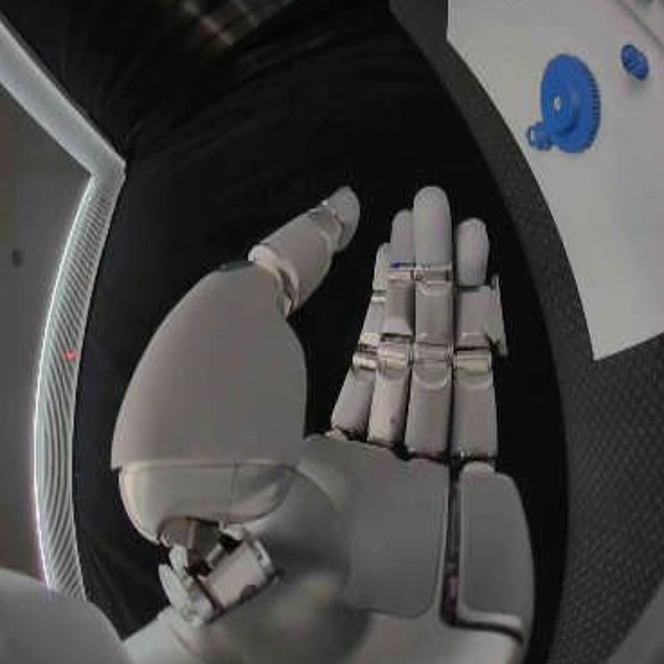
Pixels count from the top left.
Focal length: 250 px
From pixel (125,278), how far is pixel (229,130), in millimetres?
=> ~804 millimetres
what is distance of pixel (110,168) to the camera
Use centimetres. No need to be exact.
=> ~107 centimetres
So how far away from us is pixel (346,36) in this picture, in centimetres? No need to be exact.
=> ~86 centimetres
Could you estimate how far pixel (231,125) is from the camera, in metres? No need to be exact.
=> ~0.96 metres
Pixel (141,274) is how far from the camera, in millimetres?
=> ~909 millimetres
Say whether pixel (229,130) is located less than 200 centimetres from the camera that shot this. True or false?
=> True
